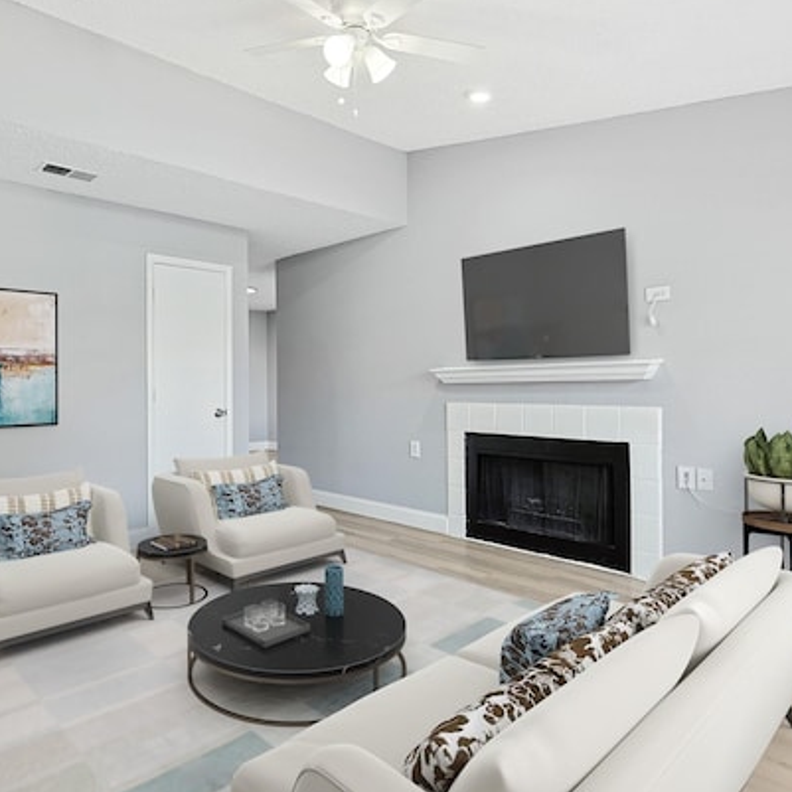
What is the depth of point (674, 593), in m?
1.71
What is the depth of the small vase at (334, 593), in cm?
260.4
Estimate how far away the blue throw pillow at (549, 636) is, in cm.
162.4
